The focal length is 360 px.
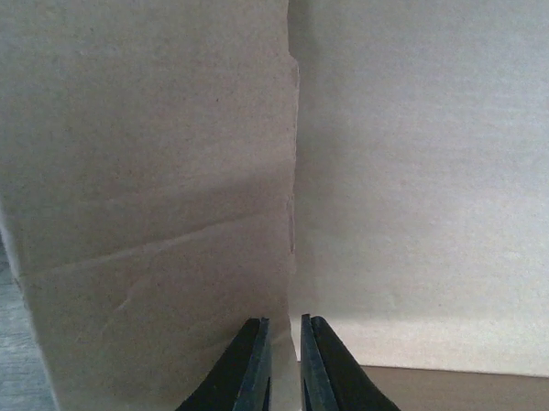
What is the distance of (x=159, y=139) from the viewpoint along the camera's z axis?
86 millimetres

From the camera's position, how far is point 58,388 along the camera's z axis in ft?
0.28

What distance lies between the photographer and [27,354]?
0.517 ft

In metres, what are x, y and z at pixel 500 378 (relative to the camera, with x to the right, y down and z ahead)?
(0.096, 0.073, 0.147)

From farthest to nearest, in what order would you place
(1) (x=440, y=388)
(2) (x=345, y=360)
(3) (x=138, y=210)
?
(1) (x=440, y=388)
(3) (x=138, y=210)
(2) (x=345, y=360)

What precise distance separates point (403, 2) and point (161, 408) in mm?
191

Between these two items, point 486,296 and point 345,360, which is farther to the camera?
point 486,296

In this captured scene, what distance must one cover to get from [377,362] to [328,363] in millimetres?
99

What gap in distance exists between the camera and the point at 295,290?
0.15 metres

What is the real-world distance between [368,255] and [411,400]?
62 millimetres

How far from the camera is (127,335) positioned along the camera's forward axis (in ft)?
0.30

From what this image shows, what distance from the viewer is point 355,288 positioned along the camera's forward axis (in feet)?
0.51

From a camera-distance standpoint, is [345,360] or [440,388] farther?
[440,388]

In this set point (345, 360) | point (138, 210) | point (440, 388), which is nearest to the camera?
point (345, 360)

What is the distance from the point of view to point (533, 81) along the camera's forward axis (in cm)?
16.0

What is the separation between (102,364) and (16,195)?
4.6cm

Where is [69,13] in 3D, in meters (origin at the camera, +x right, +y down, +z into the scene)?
(-0.041, -0.039, 0.073)

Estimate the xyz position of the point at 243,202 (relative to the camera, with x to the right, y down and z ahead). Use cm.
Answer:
(-0.9, -0.1, 10.1)

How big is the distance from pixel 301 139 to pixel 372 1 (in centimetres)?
7.6

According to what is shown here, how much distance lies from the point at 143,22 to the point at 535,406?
0.642 feet

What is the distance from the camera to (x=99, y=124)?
7.9cm

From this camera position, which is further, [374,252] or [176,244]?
[374,252]

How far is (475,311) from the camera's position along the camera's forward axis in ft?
0.49
